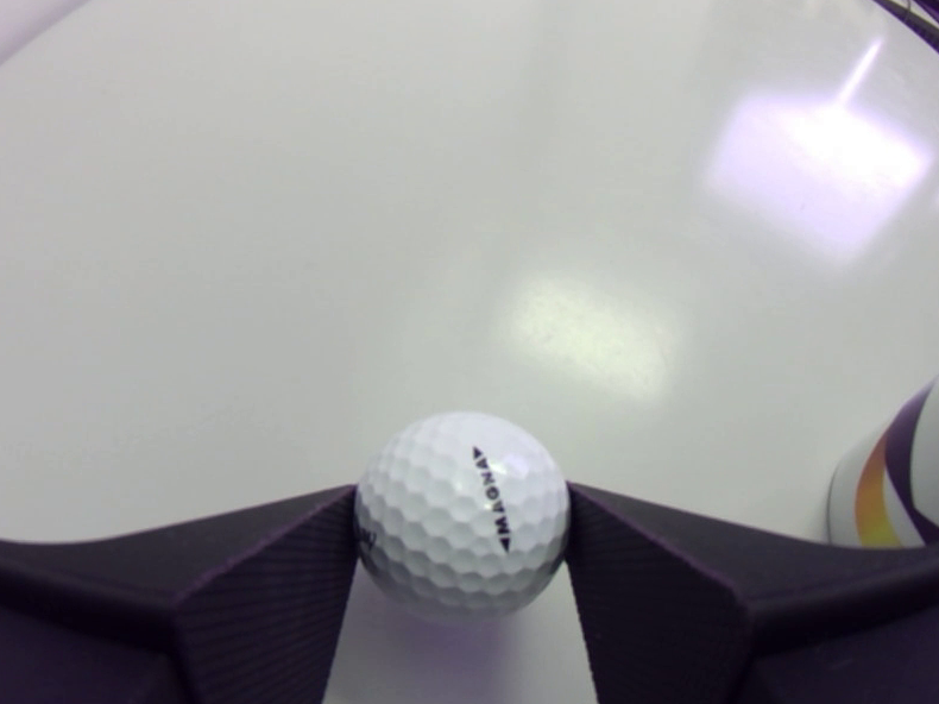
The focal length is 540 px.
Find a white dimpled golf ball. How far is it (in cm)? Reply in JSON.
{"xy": [461, 514], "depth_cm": 10.8}
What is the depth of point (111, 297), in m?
0.163
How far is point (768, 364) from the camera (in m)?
0.167
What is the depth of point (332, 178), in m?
0.194
